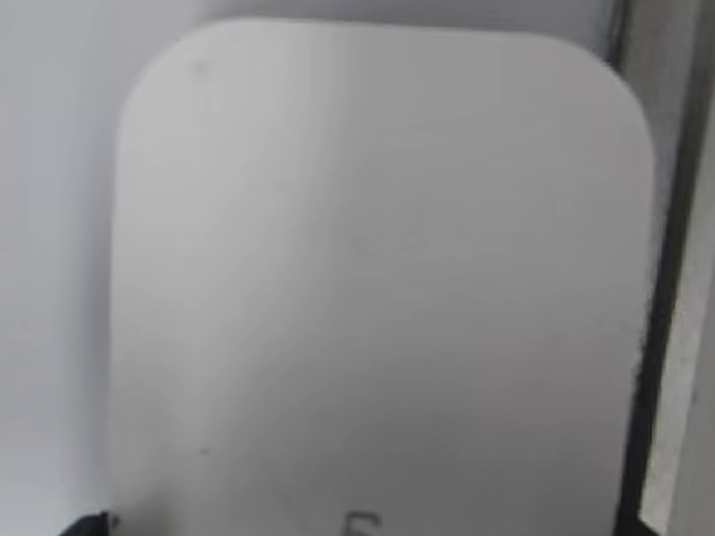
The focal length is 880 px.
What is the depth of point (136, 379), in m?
0.105
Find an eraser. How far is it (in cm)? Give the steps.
Pixel: (372, 345)
Endpoints: (109, 409), (627, 426)
Size in pixels = √((627 - 109)² + (426 - 409)²) = 518 px
Actual size ≈ 6.1 cm
Depth = focal length · actual size / size in pixels = 880 · 6.1 / 518 = 10.4 cm
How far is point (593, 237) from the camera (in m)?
0.100
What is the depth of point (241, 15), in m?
0.127
